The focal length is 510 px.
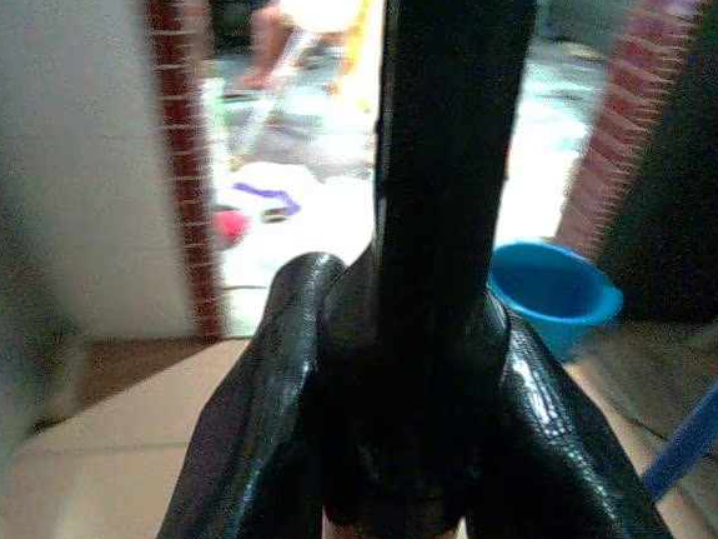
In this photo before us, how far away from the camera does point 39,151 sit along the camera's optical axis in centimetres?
86.0

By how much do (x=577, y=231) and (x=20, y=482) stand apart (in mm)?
1266

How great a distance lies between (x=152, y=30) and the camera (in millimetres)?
771

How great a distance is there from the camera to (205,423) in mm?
60

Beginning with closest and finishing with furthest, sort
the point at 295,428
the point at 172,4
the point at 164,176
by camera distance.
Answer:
the point at 295,428
the point at 172,4
the point at 164,176

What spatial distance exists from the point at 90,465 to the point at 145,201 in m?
0.480

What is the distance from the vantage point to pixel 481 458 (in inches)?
2.56

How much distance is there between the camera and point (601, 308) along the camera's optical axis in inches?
39.77

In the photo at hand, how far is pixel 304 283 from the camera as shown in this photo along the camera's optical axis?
3.14 inches

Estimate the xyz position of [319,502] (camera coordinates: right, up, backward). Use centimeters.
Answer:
(-0.5, -2.9, -6.3)

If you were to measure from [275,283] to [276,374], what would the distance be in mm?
29

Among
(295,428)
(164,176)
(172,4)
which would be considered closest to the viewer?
(295,428)

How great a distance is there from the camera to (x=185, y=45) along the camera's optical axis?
2.587 ft

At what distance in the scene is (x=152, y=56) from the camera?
79.1 centimetres

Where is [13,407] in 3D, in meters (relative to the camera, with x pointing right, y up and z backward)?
(-0.583, -0.232, -0.843)

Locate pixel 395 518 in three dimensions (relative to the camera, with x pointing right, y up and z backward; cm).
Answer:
(0.5, -3.3, -6.7)

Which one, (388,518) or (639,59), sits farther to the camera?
(639,59)

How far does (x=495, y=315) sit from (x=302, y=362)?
0.079ft

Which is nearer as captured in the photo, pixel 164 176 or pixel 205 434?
pixel 205 434

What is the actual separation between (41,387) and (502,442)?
1.080 meters

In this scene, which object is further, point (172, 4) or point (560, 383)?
point (172, 4)

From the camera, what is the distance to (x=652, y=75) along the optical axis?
1005 mm

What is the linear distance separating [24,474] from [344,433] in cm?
104.2
